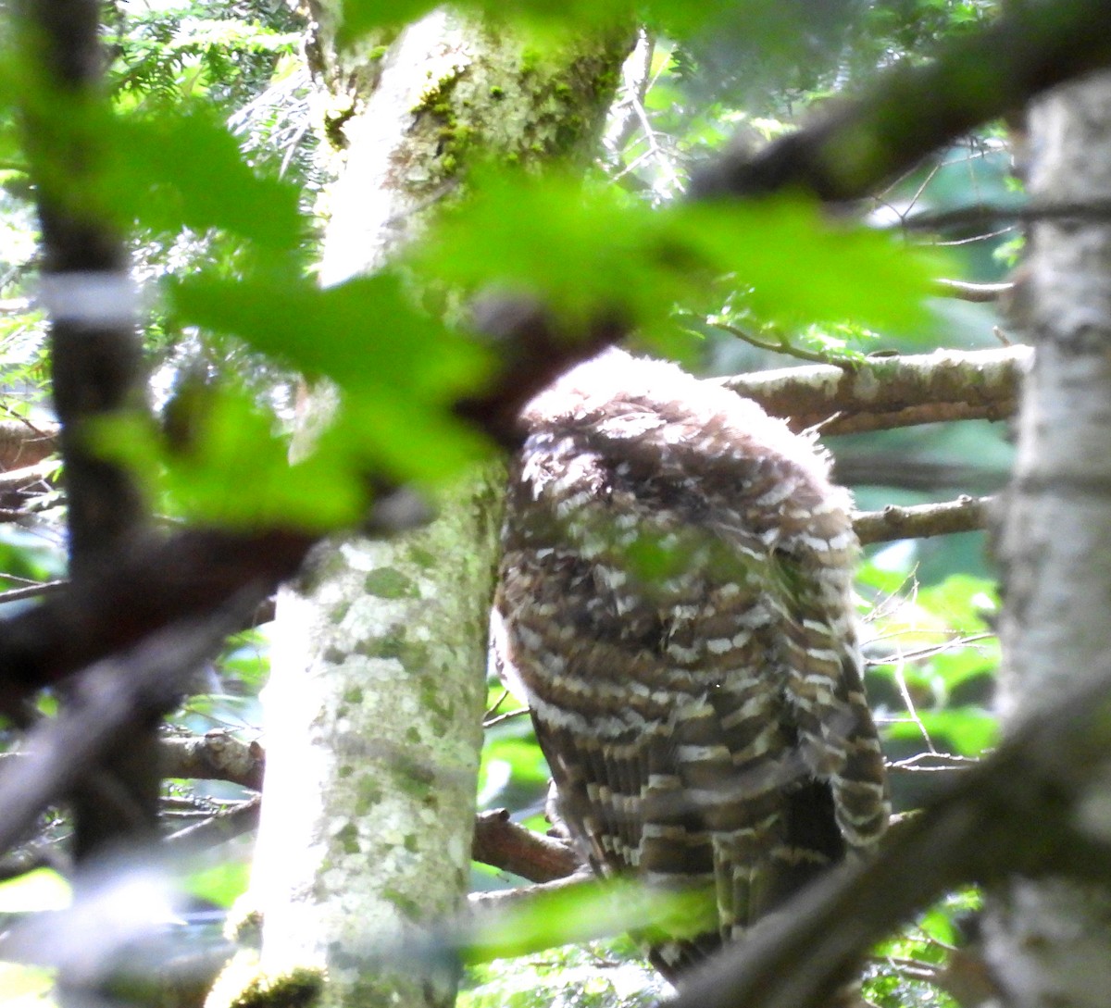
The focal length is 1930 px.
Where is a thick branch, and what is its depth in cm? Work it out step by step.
Position in the image: (892, 391)
Opposite edges: (728, 386), (1018, 379)
Apparent size = sqrt((1018 - 728)^2 + (386 - 379)^2) = 290 px
Physical size: about 24.6 cm
Depth = focal length * physical size / apparent size = 1930 * 24.6 / 290 = 163.7 cm
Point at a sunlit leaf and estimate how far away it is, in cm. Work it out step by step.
Position in the image: (590, 918)
Opposite edges: (468, 936), (715, 902)
Apparent size = sqrt((715 - 468)^2 + (936 - 902)^2) = 249 px
Physical size: about 7.7 cm
Depth = focal length * physical size / apparent size = 1930 * 7.7 / 249 = 59.7 cm
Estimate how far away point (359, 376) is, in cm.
54.0
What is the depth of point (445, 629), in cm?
109.6
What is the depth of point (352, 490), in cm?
57.0
